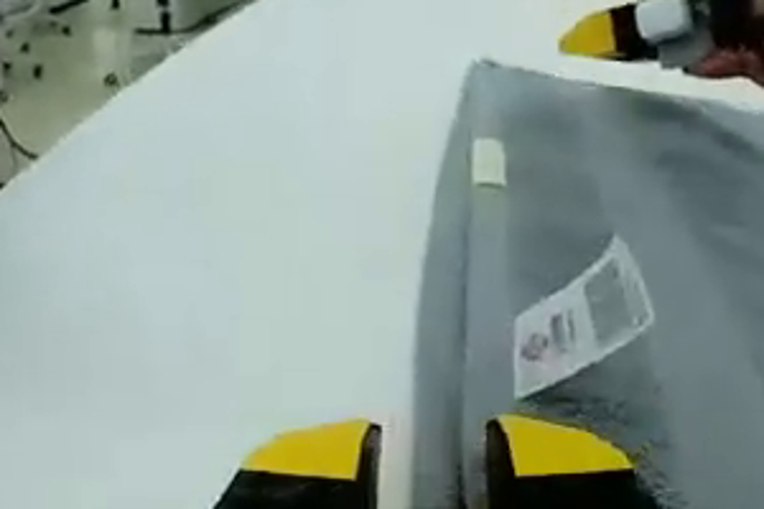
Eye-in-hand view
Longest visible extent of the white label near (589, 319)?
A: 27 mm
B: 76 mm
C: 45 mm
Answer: C
